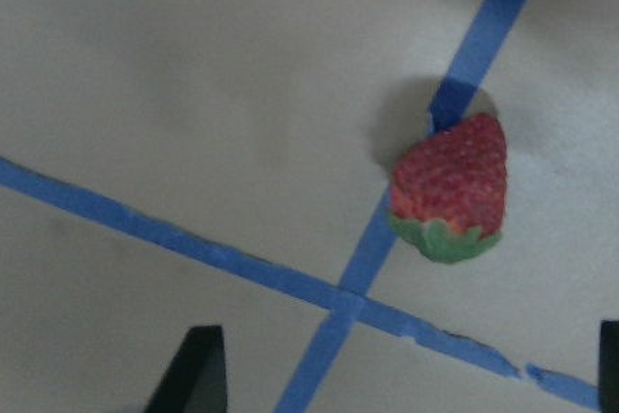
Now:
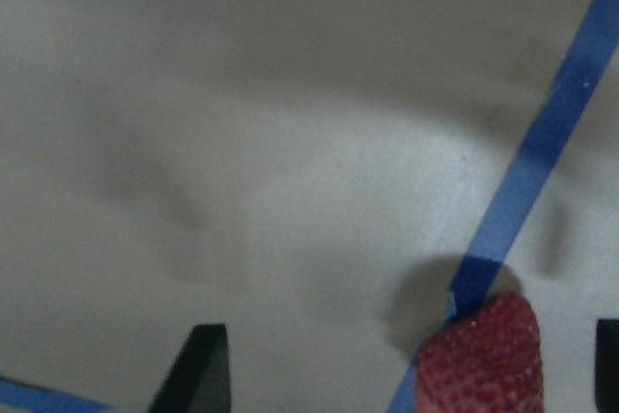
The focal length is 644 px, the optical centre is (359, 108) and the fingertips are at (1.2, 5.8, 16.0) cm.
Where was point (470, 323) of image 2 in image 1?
[443, 133]
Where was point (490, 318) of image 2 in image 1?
[462, 128]
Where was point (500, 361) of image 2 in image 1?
[466, 159]
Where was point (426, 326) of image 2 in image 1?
[405, 143]
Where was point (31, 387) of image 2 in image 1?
[50, 180]
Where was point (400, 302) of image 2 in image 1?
[383, 119]
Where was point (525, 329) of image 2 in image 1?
[493, 139]
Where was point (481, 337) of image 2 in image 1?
[451, 141]
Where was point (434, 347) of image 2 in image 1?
[409, 153]
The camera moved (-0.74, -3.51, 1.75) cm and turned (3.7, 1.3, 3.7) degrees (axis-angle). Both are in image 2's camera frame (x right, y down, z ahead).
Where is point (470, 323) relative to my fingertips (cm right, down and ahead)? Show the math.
Same point in image 1: (443, 133)
Lens distortion: small
Without the rotation = (443, 133) rotated by (-3.7, -1.3, -3.7) degrees = (431, 170)
Disparity in y = 170 - 323 = -153 px
Pixels from centre = 170 - 108 = 62 px
Depth = (focal length * move down - pixels from centre * move ahead) / disparity = (644 * (-3.51) - 62 * 1.75) / (-153) = (-2260.44 - 108.5) / (-153) = -2368.94 / (-153) = 15.5 cm
Right of the camera = (x - centre x) * depth / focal length = (470 - 359) * 15.5 / 644 = 2.7 cm
Down from the camera = (y - centre y) * depth / focal length = (323 - 108) * 15.5 / 644 = 5.2 cm
Offset = (right, down, depth) - fingertips = (2.7, 5.2, 15.5) - (1.2, 5.8, 16.0) = (1.5, -0.6, -0.5) cm
Between the fingers? yes
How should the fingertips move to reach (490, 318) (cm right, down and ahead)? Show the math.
Same point in image 1: (462, 128)
Lens distortion: small
Without the rotation = (462, 128) rotated by (-3.7, -1.3, -3.7) degrees = (450, 163)
Disparity in y = 163 - 318 = -155 px
Pixels from centre = 163 - 108 = 55 px
Depth = (focal length * move down - pixels from centre * move ahead) / disparity = (644 * (-3.51) - 55 * 1.75) / (-155) = (-2260.44 - 96.25) / (-155) = -2356.69 / (-155) = 15.2 cm
Right of the camera = (x - centre x) * depth / focal length = (490 - 359) * 15.2 / 644 = 3.1 cm
Down from the camera = (y - centre y) * depth / focal length = (318 - 108) * 15.2 / 644 = 5.0 cm
Offset = (right, down, depth) - fingertips = (3.1, 5.0, 15.2) - (1.2, 5.8, 16.0) = (1.9, -0.8, -0.8) cm
Between the fingers? yes
